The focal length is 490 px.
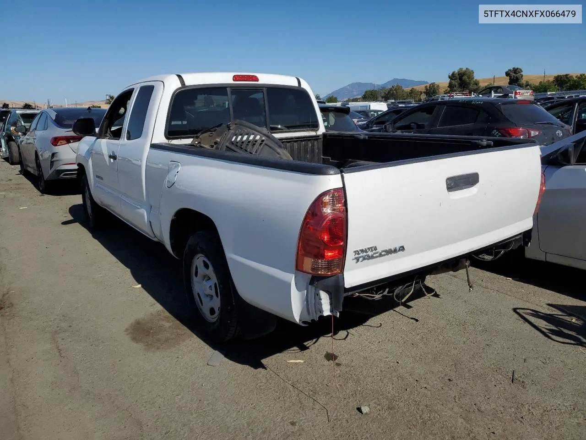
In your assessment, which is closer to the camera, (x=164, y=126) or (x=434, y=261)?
(x=434, y=261)

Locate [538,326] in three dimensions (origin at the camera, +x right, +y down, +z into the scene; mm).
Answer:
(2005, 865, 3961)

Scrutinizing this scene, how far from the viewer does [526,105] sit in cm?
851

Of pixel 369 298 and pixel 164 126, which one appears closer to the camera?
pixel 369 298

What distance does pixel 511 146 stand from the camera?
3414 mm

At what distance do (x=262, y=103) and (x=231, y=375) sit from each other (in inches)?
111

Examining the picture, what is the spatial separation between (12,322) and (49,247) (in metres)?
2.37

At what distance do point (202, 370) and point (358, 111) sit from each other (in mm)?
22736

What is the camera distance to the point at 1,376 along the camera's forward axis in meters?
3.35

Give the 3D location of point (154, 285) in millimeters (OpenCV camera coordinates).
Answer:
(-1412, 670, 4949)

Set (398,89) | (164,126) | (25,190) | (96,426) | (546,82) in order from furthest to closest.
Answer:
(398,89) → (546,82) → (25,190) → (164,126) → (96,426)

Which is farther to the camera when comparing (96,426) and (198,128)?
(198,128)

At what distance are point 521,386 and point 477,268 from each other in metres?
2.39

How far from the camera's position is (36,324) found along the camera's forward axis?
413cm

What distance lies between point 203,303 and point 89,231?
4099 mm

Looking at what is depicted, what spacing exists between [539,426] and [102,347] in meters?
3.03

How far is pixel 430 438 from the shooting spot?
2674 mm

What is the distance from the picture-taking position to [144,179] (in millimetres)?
4375

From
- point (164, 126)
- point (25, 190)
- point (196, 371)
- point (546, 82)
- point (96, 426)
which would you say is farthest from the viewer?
point (546, 82)

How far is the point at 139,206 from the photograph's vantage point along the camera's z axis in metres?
4.60

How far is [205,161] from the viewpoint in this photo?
11.3 feet

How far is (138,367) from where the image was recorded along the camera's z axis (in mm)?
3449

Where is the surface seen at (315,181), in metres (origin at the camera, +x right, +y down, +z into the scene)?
(0.12, -0.20, 2.54)
